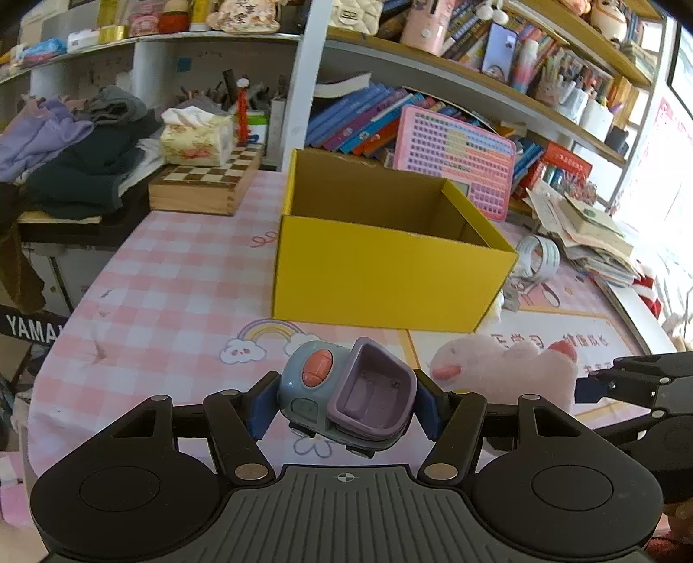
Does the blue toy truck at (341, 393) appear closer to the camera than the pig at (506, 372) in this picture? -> yes
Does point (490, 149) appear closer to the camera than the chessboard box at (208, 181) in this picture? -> no
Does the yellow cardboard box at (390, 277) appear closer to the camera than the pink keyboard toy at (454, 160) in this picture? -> yes
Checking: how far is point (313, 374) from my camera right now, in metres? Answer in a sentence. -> Point (313, 374) appears at a camera distance of 0.119 metres.
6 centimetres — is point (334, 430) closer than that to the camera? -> no
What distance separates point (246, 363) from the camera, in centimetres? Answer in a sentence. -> The distance from the camera to point (246, 363) is 27.7 centimetres.
